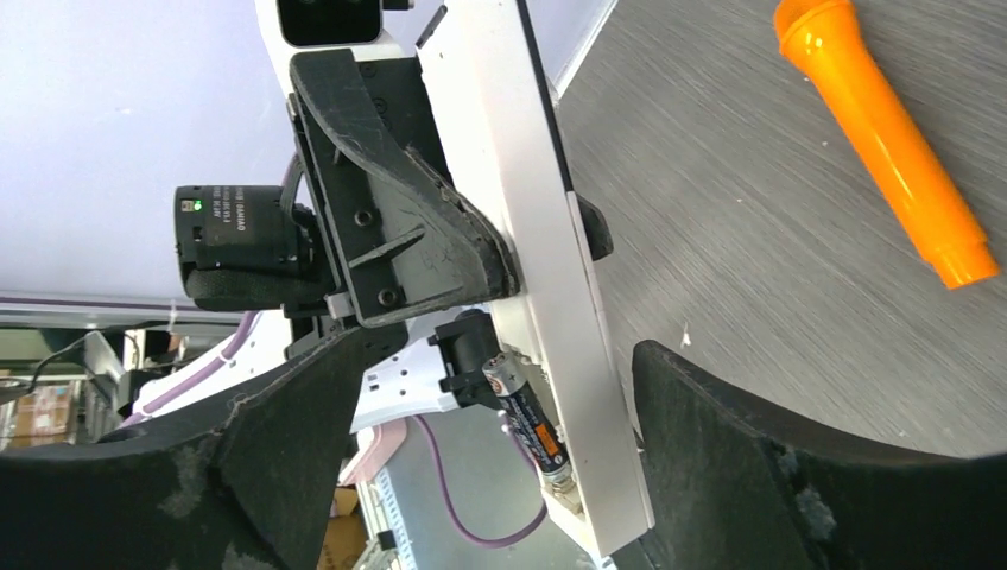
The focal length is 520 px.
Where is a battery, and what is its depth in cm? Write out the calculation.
Pixel: (533, 428)
Edge pixels: (493, 357), (566, 489)
Apparent span = sqrt((566 - 493)^2 + (489 - 357)^2) = 151 px
Physical span ≈ 4.4 cm
Depth = focal length * physical span / apparent span = 520 * 4.4 / 151 = 15.2 cm
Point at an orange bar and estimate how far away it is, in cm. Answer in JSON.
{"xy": [823, 48], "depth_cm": 34.7}
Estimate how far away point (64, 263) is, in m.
0.581
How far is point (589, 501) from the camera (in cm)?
14.3
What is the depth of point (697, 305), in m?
0.450
